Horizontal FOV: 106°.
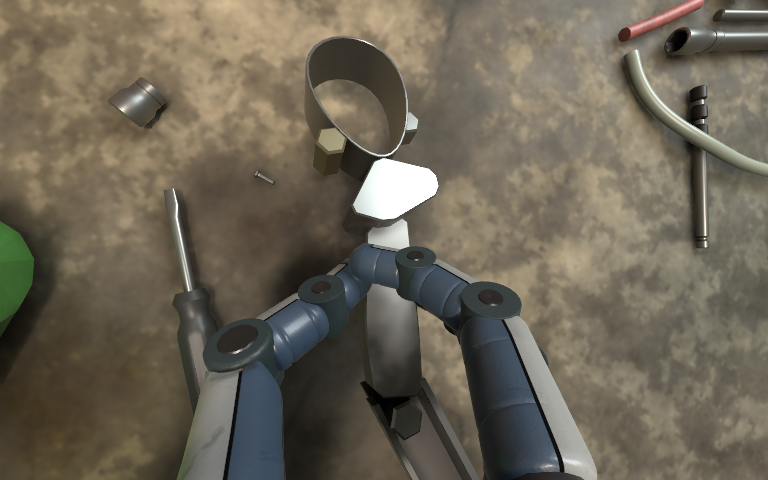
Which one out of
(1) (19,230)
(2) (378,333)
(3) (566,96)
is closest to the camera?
(2) (378,333)

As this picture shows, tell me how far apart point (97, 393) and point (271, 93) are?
0.638 ft

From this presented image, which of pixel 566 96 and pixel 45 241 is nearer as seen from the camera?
pixel 45 241

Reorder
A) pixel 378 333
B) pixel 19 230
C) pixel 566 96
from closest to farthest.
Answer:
1. pixel 378 333
2. pixel 19 230
3. pixel 566 96

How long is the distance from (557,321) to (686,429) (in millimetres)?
127

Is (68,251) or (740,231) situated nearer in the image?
(68,251)

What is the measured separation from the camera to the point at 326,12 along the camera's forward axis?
0.180 metres

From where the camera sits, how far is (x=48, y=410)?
0.155m

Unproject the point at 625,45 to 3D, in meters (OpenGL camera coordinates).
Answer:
(0.173, 0.139, -0.208)

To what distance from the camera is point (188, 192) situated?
0.167 metres

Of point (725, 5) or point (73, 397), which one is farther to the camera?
point (725, 5)

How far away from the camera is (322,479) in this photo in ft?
0.567

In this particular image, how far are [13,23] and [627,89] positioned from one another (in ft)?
1.243

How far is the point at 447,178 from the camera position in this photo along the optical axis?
188 millimetres

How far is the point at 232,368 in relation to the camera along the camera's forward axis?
7.0 cm

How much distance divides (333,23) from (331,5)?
1.1 cm

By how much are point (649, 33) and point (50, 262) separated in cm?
41.1

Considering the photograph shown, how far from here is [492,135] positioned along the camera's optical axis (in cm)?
19.3

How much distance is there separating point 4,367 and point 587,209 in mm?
356

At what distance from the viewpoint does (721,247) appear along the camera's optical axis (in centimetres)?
21.4

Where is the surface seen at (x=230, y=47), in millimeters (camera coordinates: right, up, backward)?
(-91, 114, -172)

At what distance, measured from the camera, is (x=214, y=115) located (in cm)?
17.0

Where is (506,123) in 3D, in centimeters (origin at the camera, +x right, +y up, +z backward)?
(8.2, 7.8, -19.4)
